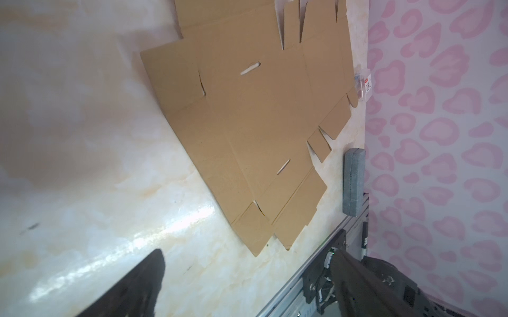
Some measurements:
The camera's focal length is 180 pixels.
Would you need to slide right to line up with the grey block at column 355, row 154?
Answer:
yes
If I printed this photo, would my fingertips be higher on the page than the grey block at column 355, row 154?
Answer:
no
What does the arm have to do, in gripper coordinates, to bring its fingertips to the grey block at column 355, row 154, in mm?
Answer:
267 millimetres to the right, then 99 millimetres down, then 325 millimetres forward
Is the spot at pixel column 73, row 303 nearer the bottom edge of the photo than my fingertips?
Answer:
yes
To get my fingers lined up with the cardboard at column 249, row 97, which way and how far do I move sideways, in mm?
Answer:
6 millimetres to the right
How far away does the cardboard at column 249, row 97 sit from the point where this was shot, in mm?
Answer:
around 231 millimetres
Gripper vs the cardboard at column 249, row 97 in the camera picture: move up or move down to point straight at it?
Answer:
up
